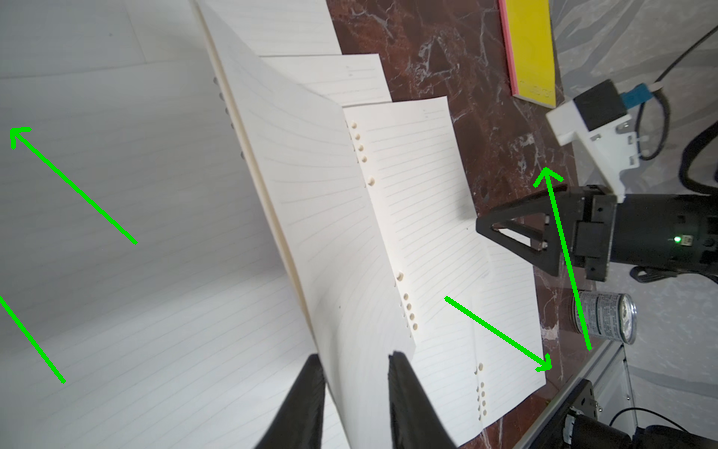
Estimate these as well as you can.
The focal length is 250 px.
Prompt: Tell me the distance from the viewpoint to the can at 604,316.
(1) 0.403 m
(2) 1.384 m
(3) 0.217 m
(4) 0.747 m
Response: 1

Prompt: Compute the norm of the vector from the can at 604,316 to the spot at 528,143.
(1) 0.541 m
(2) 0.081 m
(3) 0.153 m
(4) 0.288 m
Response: 4

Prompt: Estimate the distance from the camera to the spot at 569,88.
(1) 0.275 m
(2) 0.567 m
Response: 2

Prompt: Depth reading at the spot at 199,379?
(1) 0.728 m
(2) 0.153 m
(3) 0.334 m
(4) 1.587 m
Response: 2

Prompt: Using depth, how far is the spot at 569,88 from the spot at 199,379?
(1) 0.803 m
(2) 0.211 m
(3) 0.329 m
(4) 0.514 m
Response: 1

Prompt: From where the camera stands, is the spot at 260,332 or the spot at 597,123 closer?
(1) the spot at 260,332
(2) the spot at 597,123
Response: 1

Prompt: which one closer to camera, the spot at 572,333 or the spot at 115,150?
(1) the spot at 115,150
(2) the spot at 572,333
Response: 1

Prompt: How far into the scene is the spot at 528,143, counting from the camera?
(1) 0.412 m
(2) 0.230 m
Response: 1

